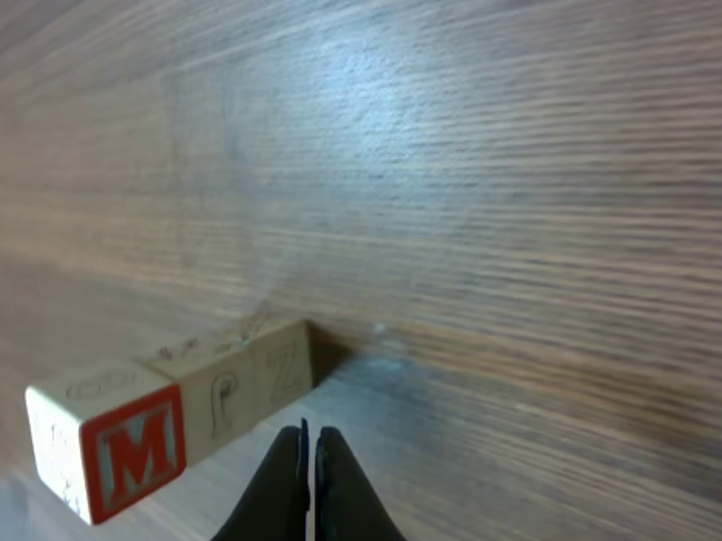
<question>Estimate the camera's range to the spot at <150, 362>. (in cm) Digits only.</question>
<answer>14.5</answer>
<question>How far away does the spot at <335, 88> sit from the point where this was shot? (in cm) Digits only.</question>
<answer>16.1</answer>
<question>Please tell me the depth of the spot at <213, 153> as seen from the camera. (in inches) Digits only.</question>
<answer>7.8</answer>
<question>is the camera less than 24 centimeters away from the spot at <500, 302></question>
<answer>yes</answer>
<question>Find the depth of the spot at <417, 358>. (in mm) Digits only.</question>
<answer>165</answer>
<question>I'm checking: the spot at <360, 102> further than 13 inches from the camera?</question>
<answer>no</answer>
